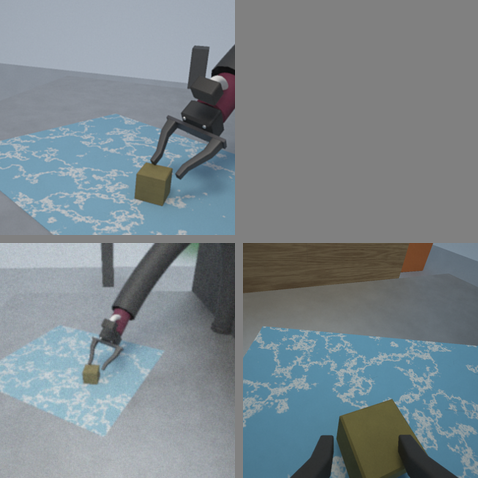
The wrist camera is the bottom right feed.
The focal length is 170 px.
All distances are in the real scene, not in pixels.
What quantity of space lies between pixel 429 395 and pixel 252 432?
170 mm

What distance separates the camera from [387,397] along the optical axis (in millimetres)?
178

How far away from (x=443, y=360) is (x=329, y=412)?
0.165m

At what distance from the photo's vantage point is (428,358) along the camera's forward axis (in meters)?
0.231

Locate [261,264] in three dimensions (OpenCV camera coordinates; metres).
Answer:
(-0.253, -0.247, 0.436)

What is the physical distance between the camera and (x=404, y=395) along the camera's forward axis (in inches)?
7.21

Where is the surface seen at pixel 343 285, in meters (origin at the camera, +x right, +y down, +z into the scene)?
(-0.035, -0.157, 0.362)

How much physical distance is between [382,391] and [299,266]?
1.541 feet

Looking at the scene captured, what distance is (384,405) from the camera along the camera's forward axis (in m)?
0.122

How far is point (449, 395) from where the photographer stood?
0.192 meters

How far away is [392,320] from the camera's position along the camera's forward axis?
0.291 meters

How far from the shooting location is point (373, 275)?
637mm

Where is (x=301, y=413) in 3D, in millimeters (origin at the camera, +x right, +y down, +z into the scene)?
(-53, 47, 152)

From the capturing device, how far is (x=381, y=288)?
378 millimetres

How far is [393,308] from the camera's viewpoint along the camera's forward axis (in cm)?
32.1
